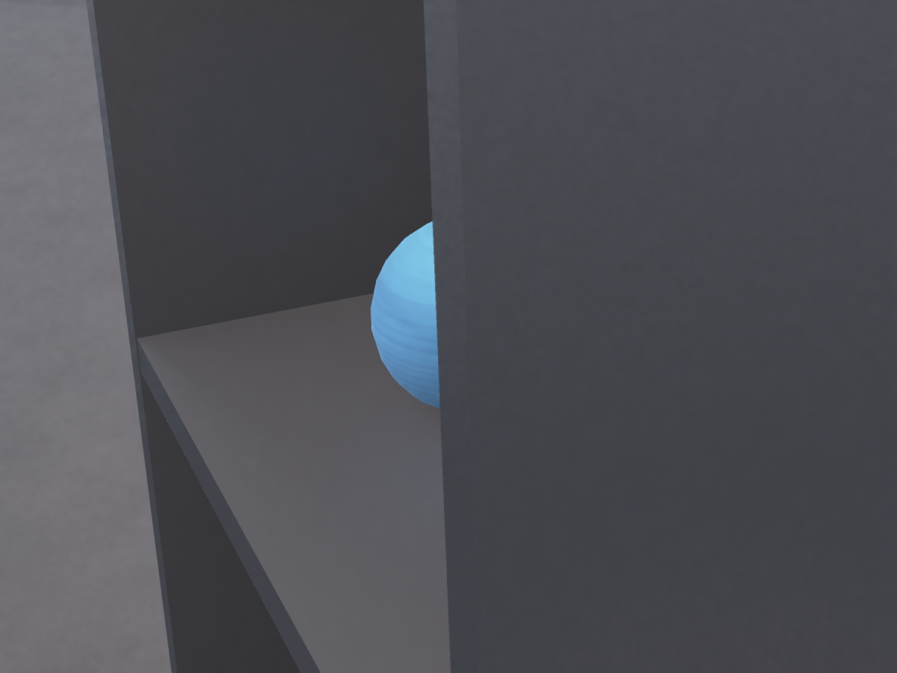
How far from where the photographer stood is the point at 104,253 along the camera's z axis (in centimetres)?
123.6

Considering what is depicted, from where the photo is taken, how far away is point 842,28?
0.802 feet

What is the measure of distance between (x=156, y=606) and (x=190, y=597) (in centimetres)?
25.5

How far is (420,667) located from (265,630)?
23.1 centimetres

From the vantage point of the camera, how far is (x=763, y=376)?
0.264 metres

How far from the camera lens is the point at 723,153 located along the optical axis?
0.245 m

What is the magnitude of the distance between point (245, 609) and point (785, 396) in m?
0.357

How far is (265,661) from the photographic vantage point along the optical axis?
60.3cm

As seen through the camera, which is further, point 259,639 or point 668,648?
point 259,639

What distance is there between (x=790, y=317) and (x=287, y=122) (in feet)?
0.953

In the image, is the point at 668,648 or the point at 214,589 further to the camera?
the point at 214,589

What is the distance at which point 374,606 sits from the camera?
1.308ft

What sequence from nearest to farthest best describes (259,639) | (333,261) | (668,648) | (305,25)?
(668,648)
(305,25)
(333,261)
(259,639)

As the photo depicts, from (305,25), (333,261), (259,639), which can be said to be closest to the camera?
(305,25)

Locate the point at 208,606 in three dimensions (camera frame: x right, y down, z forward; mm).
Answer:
(-83, 93, 585)

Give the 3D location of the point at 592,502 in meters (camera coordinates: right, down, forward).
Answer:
(0.022, 0.025, 0.262)

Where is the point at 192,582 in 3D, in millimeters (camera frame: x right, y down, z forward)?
(-87, 84, 579)

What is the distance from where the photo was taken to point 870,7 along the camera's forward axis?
0.245 meters

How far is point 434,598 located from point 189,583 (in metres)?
0.199

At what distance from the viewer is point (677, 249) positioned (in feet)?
0.817

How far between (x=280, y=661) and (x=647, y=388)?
0.376 meters

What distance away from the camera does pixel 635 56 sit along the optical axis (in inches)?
9.20

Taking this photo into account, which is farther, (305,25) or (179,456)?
(179,456)
